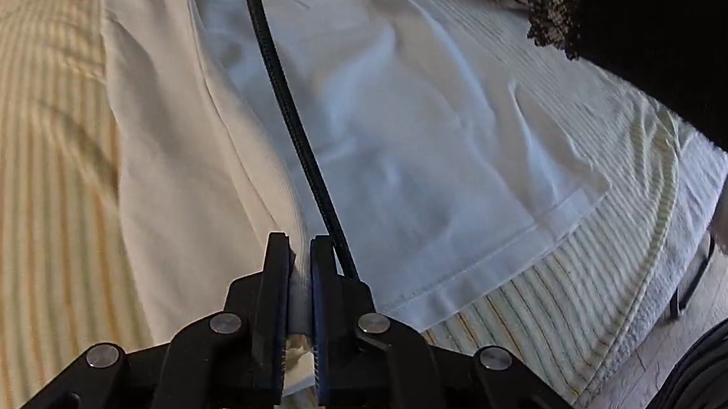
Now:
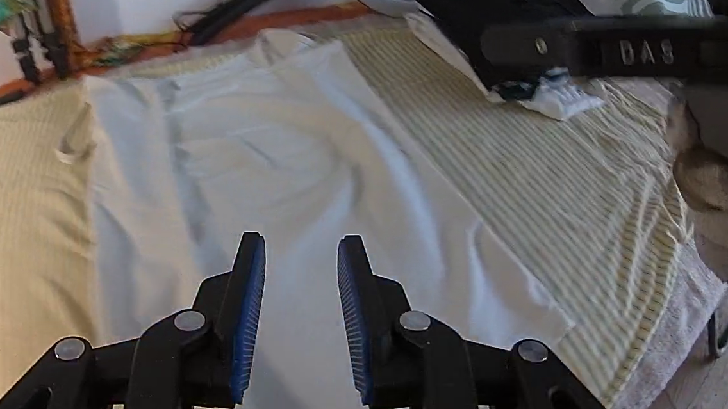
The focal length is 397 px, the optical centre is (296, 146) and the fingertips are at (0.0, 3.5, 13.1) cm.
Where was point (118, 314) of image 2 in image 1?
[132, 128]
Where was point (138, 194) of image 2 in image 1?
[159, 16]
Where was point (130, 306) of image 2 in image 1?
[151, 117]
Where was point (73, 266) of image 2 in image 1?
[72, 86]
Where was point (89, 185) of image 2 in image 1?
[96, 13]
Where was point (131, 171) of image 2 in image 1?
[148, 1]
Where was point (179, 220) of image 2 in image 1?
[206, 47]
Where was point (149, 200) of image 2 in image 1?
[173, 22]
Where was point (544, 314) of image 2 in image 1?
[587, 169]
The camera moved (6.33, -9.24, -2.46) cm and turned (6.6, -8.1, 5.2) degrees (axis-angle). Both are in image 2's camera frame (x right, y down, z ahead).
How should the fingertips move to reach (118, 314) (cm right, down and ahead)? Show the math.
Match in image 1: (132, 128)
Lens distortion: too large to triangulate
Estimated depth ≈ 22.6 cm
Right of the camera ≈ -11.8 cm
Down from the camera ≈ 11.1 cm
Offset = (right, down, depth) − fingertips = (-11.8, 11.1, 22.6) − (0.0, 3.5, 13.1) = (-11.8, 7.6, 9.5) cm
Between the fingers? no
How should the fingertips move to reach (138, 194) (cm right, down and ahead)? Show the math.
Match in image 1: (159, 16)
Lens distortion: too large to triangulate
Estimated depth ≈ 30.0 cm
Right of the camera ≈ -12.8 cm
Down from the camera ≈ 3.8 cm
Offset = (right, down, depth) − fingertips = (-12.8, 3.8, 30.0) − (0.0, 3.5, 13.1) = (-12.8, 0.3, 16.9) cm
Between the fingers? no
